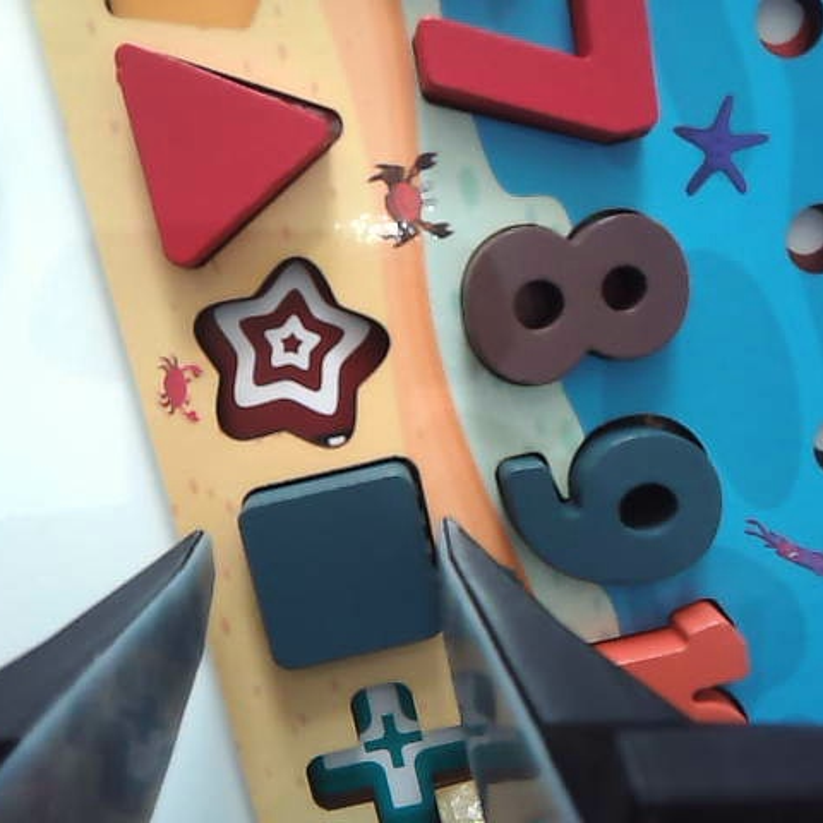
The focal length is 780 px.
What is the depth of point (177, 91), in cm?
12.6
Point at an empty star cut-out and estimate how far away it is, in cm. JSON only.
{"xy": [294, 352], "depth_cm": 14.4}
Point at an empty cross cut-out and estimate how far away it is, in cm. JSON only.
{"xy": [395, 755], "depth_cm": 15.7}
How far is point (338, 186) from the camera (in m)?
0.135
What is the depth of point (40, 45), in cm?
13.3
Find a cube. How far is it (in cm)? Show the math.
Position in the image: (338, 559)
Edge pixels: (322, 473), (363, 654)
Size in pixels = √((363 − 322)² + (654 − 473)²) = 186 px
Actual size ≈ 3.3 cm
Distance from the camera = focal length × actual size / size in pixels = 780 × 3.3 / 186 = 13.8 cm
